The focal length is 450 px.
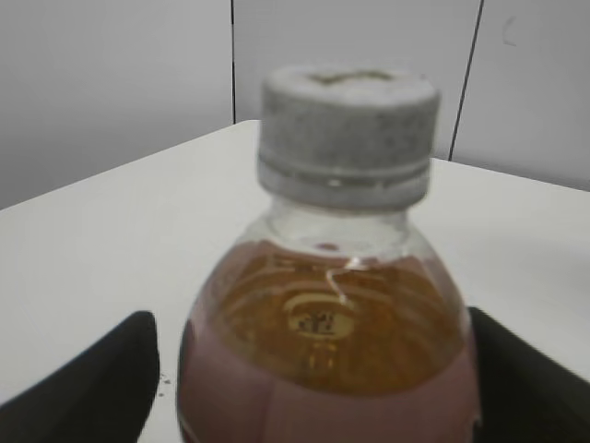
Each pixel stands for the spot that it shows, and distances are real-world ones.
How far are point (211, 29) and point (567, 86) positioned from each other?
1.689 feet

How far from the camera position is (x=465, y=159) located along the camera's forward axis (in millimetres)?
630

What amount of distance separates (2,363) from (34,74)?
0.389 metres

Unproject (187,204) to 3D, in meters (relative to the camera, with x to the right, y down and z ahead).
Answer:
(-0.115, -0.002, 0.487)

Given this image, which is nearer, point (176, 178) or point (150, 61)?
point (176, 178)

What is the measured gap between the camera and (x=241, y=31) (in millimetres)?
737

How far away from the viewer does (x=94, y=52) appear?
23.54 inches

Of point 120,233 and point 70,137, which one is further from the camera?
point 70,137

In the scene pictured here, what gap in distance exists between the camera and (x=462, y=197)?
526 millimetres

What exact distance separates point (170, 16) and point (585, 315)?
62.9cm

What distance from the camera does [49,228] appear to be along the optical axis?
43.2 centimetres

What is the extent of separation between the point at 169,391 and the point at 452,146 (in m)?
0.502

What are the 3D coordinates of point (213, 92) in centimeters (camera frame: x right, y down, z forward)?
(-14.0, -19.6, 78.3)

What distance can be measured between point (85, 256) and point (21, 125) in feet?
0.859

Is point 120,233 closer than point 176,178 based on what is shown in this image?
Yes

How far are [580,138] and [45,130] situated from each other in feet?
2.168

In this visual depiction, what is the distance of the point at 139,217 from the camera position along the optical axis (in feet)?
1.505

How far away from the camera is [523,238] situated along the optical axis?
44.9 cm

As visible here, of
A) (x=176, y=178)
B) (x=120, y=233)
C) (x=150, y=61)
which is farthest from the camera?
(x=150, y=61)

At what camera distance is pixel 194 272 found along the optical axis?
37.9 cm

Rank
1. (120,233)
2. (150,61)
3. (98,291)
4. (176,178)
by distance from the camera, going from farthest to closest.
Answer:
(150,61) > (176,178) > (120,233) > (98,291)

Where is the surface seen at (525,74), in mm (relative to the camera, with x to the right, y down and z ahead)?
(278, -159, 552)

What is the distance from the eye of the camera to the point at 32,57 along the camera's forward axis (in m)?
0.541
